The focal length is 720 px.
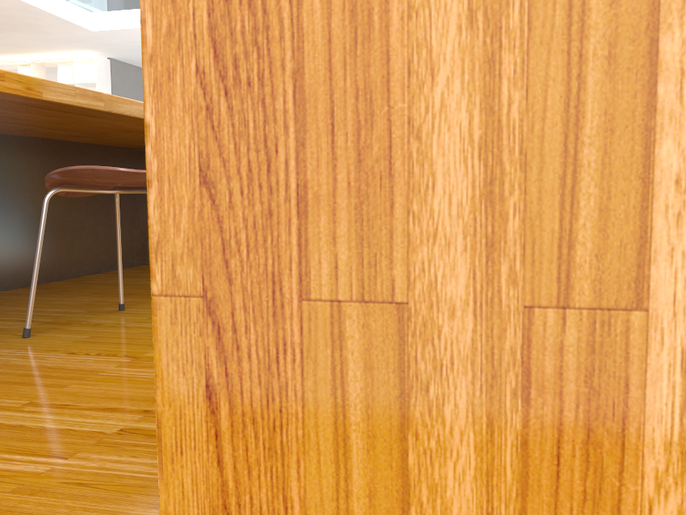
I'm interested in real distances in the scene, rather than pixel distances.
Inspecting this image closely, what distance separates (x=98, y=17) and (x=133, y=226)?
6.39 metres

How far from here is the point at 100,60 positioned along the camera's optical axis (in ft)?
33.8

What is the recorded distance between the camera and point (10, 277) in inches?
102

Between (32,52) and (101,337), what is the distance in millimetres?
9677

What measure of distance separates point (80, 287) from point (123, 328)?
928 millimetres

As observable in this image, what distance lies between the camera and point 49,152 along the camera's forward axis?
2.81 metres

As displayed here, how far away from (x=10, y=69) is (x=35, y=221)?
31.1 feet

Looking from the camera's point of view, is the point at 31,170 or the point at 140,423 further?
the point at 31,170

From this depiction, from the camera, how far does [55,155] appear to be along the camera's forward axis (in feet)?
9.31

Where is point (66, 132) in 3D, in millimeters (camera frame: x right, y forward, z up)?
(-974, 2541, 438)

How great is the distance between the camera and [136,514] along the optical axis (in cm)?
75

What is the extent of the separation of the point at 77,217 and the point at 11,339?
53.8 inches

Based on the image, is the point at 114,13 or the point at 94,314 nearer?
the point at 94,314

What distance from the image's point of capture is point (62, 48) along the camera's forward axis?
9877 mm

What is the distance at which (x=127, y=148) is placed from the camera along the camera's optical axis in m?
3.33

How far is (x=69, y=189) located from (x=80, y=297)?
725 mm

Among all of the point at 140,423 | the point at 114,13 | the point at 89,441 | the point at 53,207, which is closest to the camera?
the point at 89,441

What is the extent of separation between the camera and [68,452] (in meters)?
0.94

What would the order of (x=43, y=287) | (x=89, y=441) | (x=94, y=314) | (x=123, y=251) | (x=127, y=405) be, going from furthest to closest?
1. (x=123, y=251)
2. (x=43, y=287)
3. (x=94, y=314)
4. (x=127, y=405)
5. (x=89, y=441)

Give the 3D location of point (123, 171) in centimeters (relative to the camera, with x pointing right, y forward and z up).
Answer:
(-50, 164, 20)

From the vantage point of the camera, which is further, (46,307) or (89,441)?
(46,307)

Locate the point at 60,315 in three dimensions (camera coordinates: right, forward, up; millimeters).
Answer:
(-803, 2038, -164)

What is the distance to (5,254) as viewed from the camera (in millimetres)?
2578
